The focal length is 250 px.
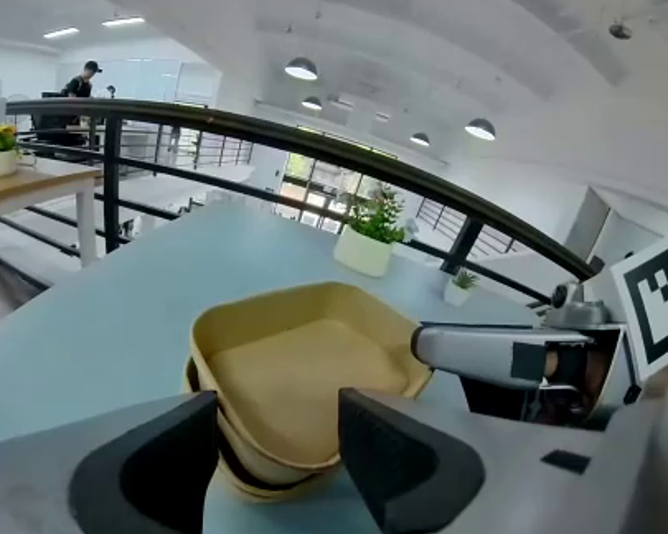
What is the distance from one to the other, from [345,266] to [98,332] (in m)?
0.453

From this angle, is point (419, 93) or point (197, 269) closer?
point (197, 269)

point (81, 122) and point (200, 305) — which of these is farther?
point (81, 122)

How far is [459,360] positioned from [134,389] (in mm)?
236

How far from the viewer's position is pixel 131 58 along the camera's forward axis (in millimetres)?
2809

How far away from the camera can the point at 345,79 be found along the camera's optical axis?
4460mm

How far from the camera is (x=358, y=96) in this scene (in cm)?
474.8

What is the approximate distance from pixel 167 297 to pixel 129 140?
4.068 m

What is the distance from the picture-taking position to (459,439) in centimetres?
5.7

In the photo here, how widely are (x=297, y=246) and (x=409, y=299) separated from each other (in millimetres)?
261

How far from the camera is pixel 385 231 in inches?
20.70

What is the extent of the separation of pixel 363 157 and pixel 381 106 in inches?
206.35

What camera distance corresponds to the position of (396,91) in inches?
176.18

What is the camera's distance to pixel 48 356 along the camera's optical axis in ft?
0.392

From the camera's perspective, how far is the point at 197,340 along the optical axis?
119mm

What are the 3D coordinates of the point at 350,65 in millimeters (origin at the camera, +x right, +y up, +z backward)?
(495, 3833, -4098)

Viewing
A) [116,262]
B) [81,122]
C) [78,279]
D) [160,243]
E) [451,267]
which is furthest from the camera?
[81,122]

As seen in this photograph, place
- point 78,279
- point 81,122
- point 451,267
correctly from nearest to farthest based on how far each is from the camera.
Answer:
point 78,279 < point 451,267 < point 81,122

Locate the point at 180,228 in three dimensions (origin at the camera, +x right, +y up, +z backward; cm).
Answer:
(-29.5, 7.8, -42.2)

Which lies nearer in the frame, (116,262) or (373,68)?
(116,262)

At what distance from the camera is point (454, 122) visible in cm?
476.0

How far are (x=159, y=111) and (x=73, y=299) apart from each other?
0.772m

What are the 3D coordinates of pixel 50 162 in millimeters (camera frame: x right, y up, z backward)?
(-983, 398, -491)
